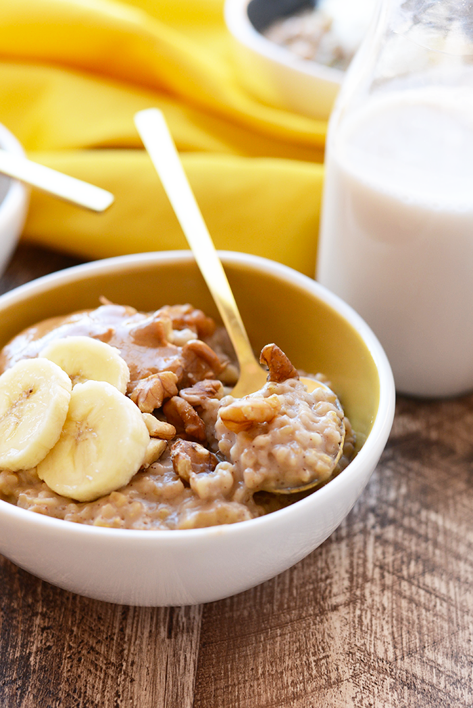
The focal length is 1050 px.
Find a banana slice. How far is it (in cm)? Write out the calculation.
Pixel: (96, 443)
Opposite edges: (70, 495), (121, 393)
Size in pixels = sqrt((121 - 70)^2 + (495 - 393)^2) = 114 px
Actual size ≈ 3.2 cm
Distance = focal length * actual size / size in pixels = 1050 * 3.2 / 114 = 29.5 cm
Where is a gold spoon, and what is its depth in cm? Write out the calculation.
Pixel: (209, 258)
Opposite edges: (140, 111), (313, 485)
Size in pixels = sqrt((313 - 140)^2 + (485 - 111)^2) = 412 px
Actual size ≈ 14.2 cm
Distance = focal length * actual size / size in pixels = 1050 * 14.2 / 412 = 36.2 cm
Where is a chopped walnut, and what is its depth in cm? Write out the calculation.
Pixel: (249, 412)
Opposite edges: (220, 419), (280, 403)
Size in pixels = sqrt((280 - 220)^2 + (419 - 403)^2) = 62 px
Actual size ≈ 1.7 cm
Distance = focal length * actual size / size in pixels = 1050 * 1.7 / 62 = 28.8 cm
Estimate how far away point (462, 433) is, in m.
0.38
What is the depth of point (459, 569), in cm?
33.0
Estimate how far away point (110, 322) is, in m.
0.34
